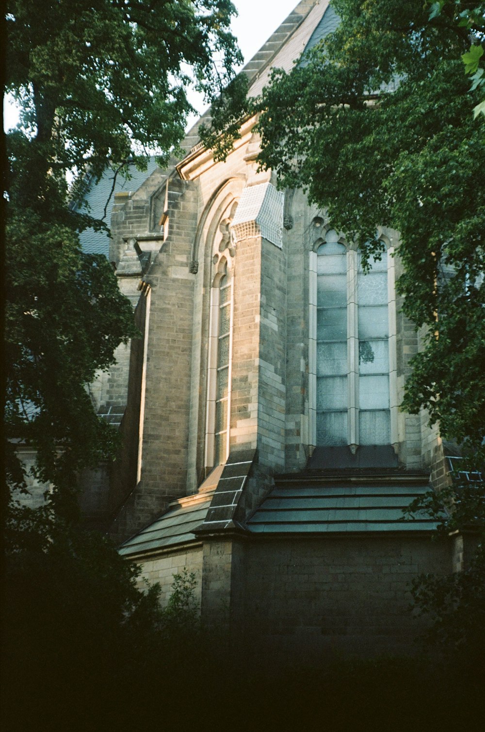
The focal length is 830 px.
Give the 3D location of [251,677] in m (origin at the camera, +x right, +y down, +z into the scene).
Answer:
(0.12, 4.28, 11.43)

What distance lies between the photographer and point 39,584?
9.55 metres

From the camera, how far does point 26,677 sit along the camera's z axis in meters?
8.38

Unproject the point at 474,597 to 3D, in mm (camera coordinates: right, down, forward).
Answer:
(2855, 2849, 10258)

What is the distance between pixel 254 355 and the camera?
15156 mm

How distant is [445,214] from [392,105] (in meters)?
2.18

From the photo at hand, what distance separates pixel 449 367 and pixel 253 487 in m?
5.24

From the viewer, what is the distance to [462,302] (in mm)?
10352

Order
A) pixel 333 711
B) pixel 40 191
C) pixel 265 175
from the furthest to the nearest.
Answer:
pixel 265 175
pixel 40 191
pixel 333 711

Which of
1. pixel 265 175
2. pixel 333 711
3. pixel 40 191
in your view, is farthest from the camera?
pixel 265 175

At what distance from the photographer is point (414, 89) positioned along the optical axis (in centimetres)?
1115

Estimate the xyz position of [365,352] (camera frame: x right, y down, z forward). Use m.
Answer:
(2.33, -0.26, 15.77)

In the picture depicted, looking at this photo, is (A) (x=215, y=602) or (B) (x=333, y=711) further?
(A) (x=215, y=602)

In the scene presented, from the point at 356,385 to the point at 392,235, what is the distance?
10.1ft

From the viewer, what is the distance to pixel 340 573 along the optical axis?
1323 centimetres

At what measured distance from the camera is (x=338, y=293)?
16.3 m

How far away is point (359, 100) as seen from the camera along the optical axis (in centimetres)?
1282

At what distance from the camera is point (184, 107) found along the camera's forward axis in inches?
552

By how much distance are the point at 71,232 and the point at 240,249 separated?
5216 millimetres

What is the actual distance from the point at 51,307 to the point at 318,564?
592cm

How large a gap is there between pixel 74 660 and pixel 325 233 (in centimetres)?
1022

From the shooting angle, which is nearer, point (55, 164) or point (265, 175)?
point (55, 164)
